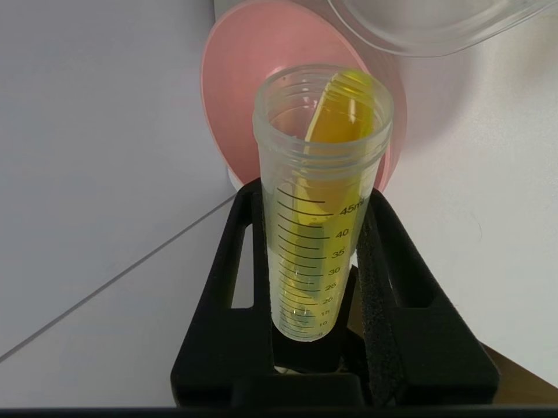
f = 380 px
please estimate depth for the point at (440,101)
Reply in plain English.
Looks like 9.4 inches.

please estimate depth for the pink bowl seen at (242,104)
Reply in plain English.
Looks like 11.4 inches.

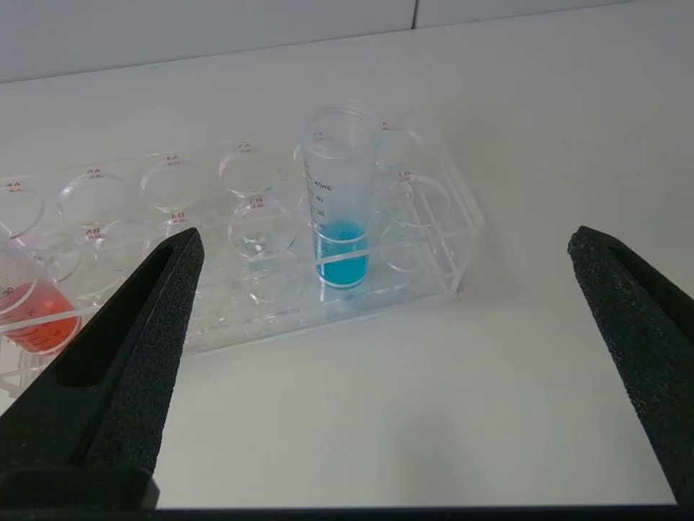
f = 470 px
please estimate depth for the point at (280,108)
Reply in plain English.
Looks like 14.2 inches.

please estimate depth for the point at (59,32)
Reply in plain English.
Looks like 13.5 inches.

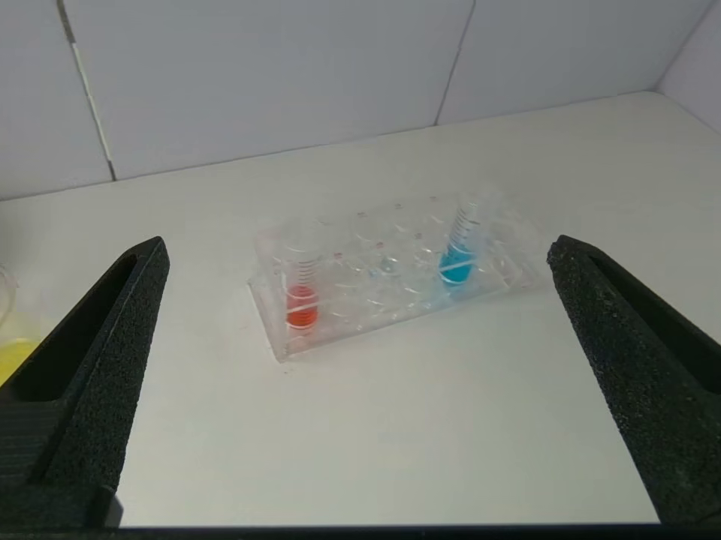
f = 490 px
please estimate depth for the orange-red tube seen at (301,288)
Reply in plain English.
Looks like 14.2 inches.

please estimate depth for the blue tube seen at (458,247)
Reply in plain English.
Looks like 16.2 inches.

